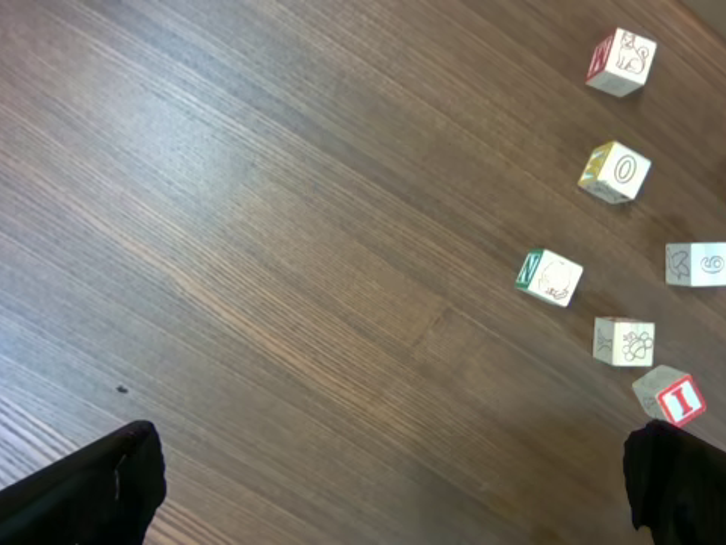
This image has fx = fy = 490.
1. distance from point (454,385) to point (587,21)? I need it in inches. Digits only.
11.1
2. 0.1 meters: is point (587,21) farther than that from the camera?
yes
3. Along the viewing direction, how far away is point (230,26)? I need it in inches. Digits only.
13.3
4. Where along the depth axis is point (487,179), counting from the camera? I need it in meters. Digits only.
0.346
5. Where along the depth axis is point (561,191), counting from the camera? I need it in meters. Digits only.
0.348
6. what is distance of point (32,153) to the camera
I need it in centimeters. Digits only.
33.6
